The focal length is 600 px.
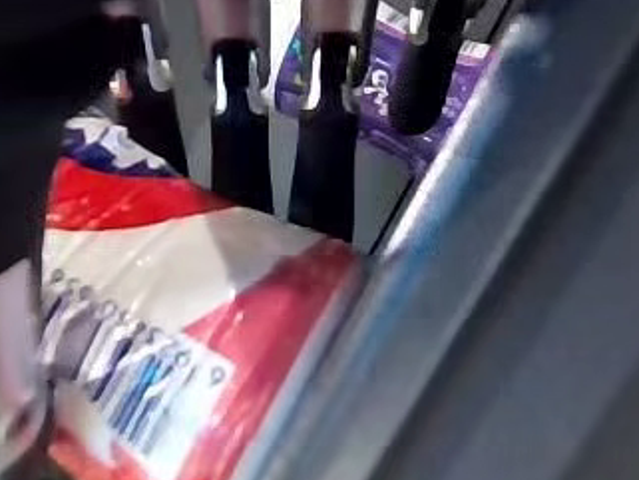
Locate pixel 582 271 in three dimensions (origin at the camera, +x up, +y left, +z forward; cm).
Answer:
(-0.3, -3.1, 7.7)

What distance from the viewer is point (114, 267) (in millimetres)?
101

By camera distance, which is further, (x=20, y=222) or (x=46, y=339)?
(x=46, y=339)

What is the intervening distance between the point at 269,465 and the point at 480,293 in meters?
0.043

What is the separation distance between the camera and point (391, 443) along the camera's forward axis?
8.6 cm

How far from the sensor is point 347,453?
8.9cm

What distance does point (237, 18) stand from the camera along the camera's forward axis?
135mm

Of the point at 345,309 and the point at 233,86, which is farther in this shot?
the point at 233,86

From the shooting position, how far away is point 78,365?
0.096 m

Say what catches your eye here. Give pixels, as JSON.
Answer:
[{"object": "purple pack", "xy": [381, 70]}]

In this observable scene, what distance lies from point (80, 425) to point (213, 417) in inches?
0.87

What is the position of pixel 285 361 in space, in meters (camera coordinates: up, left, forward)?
(-0.019, 0.005, 0.095)

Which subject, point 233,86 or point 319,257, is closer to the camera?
point 319,257

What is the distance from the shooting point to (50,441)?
9.3 cm

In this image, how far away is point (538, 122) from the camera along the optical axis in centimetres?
7.3

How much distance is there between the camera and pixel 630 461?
0.081 meters
